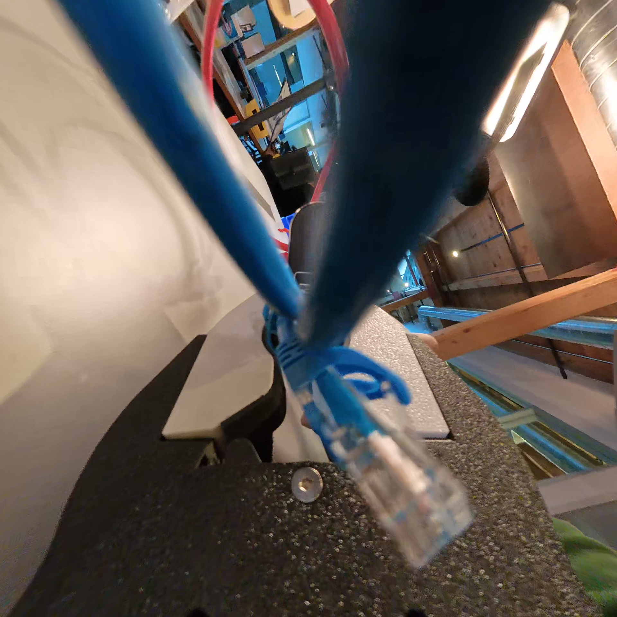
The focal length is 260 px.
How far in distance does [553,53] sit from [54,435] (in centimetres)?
72.4

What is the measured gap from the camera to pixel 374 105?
29mm

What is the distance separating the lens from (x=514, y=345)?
4270 millimetres

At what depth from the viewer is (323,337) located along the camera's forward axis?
0.201ft

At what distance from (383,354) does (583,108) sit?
2804 mm

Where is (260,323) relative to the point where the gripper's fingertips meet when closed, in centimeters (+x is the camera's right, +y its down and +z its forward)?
(-1.8, 1.6, -4.5)

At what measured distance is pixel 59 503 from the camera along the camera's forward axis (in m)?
0.073

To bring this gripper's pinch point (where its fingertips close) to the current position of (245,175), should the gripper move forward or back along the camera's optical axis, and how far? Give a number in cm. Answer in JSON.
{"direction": "forward", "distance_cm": 37.4}

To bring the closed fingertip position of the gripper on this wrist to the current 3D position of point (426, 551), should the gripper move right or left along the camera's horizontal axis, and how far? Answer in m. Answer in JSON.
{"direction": "right", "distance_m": 0.019}

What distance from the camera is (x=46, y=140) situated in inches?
4.46

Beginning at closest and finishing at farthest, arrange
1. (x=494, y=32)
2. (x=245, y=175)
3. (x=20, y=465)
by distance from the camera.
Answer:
(x=494, y=32) → (x=20, y=465) → (x=245, y=175)

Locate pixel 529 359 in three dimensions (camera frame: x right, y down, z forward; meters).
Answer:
(3.283, 0.752, 3.847)

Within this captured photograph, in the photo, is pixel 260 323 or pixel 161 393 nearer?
pixel 161 393

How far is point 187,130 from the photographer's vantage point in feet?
0.123

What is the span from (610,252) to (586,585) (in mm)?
2496

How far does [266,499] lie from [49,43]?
235 millimetres

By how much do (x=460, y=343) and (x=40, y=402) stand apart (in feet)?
6.708

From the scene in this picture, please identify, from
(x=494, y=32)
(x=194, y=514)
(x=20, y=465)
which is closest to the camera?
(x=494, y=32)

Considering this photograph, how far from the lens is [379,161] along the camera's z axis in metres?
0.032

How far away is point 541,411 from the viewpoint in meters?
2.673

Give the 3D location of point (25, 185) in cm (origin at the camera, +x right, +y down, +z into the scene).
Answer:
(-10.6, -4.6, 9.7)

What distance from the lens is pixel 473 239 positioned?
14.976 ft

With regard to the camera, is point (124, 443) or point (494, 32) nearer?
point (494, 32)

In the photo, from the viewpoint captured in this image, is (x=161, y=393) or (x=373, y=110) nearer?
(x=373, y=110)

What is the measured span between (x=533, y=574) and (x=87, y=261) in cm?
15.9

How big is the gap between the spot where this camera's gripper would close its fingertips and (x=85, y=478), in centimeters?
11.1

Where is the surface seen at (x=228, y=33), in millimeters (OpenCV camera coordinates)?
(-525, -1793, 1688)
